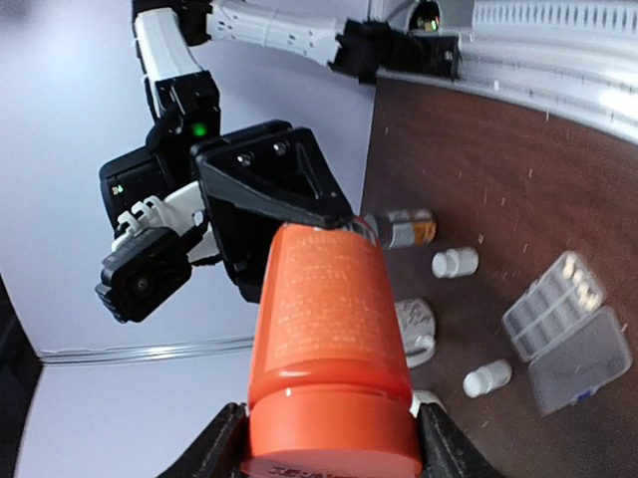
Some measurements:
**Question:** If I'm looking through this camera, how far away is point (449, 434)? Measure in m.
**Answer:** 0.072 m.

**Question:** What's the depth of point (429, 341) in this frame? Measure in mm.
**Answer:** 495 mm.

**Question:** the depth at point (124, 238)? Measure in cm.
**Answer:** 16.2 cm.

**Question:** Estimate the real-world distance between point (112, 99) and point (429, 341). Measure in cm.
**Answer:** 73.4 cm.

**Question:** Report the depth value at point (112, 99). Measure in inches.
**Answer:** 20.7 in.

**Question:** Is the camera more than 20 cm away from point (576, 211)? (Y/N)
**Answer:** Y.

